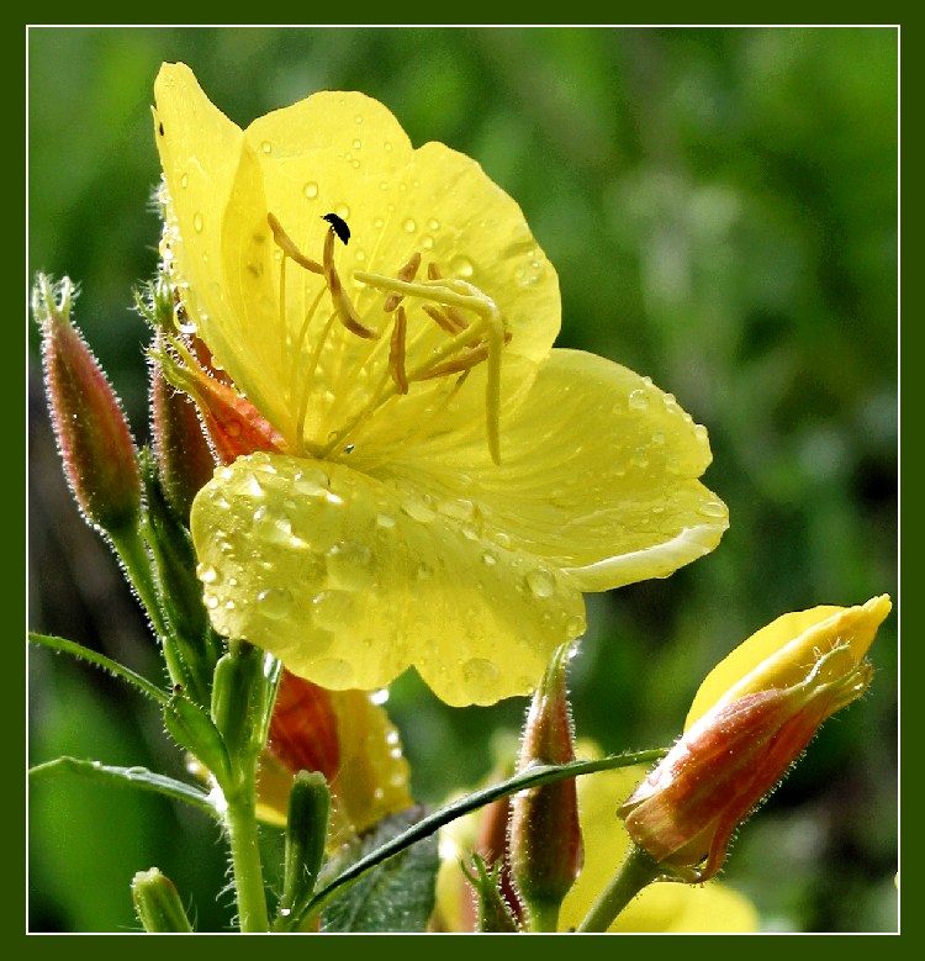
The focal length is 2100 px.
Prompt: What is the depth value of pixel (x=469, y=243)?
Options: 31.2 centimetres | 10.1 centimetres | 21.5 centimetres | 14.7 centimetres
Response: 14.7 centimetres

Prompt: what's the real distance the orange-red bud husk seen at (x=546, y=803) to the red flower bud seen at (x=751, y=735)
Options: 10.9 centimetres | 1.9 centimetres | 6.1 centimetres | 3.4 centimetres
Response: 1.9 centimetres

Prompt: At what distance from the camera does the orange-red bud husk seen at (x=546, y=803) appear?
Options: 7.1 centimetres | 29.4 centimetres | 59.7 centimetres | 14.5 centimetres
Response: 14.5 centimetres

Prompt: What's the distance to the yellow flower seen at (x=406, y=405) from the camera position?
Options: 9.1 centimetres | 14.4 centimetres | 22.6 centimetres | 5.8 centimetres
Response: 14.4 centimetres

